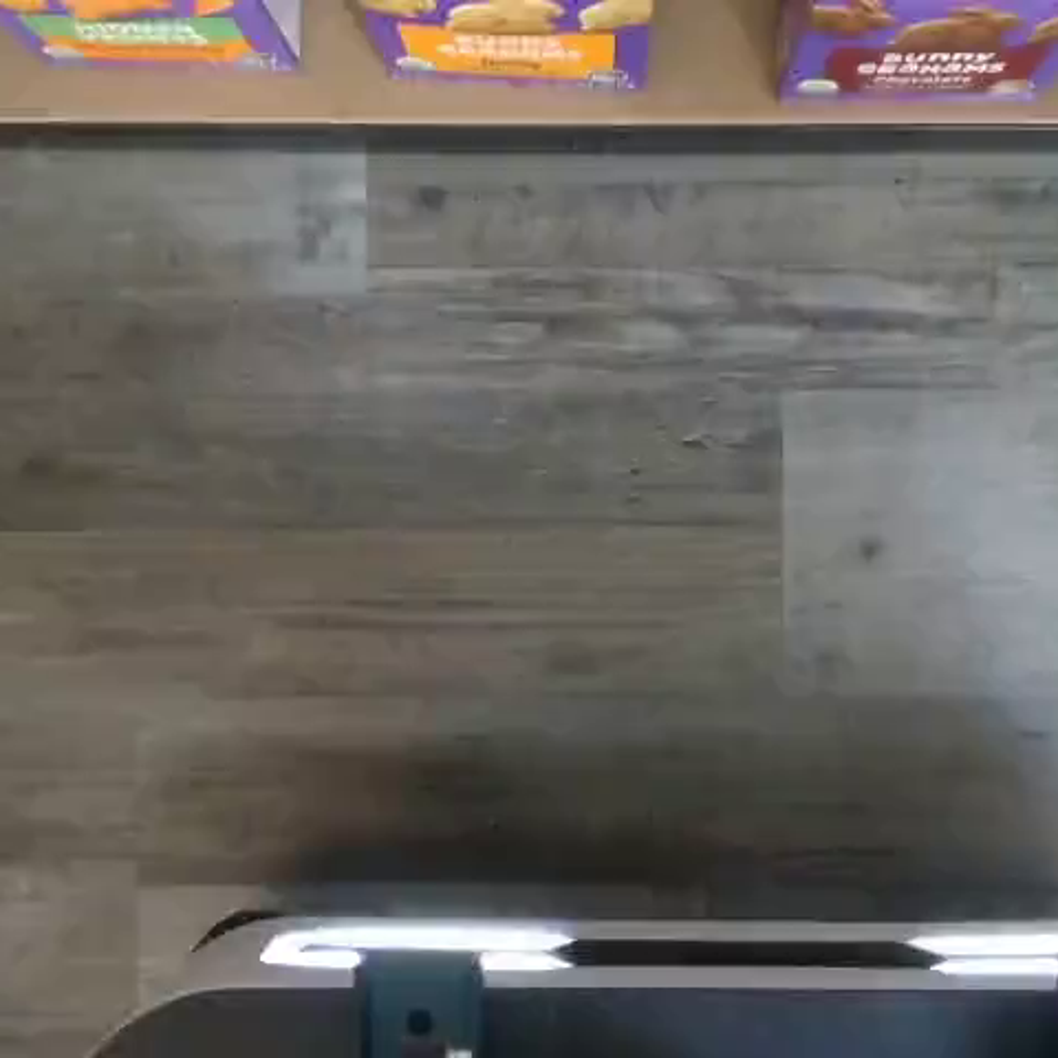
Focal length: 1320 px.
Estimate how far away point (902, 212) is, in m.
0.79
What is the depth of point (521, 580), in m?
0.79
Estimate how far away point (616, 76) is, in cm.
69.8
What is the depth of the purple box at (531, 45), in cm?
66.5
